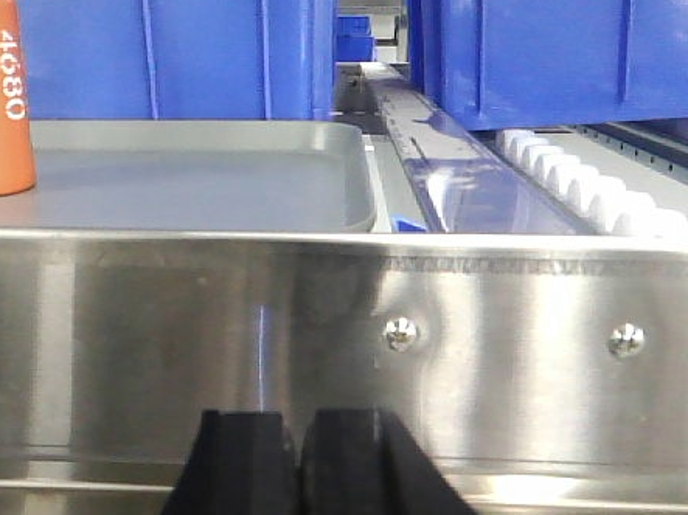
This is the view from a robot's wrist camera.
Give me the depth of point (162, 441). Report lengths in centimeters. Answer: That's 21.3cm.
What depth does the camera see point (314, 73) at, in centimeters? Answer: 45.2cm, roughly.
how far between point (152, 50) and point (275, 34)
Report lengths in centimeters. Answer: approx 7.1cm
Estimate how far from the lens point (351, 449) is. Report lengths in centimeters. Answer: Estimated at 10.1cm.
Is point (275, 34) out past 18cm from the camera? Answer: Yes
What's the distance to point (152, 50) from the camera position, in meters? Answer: 0.432m.
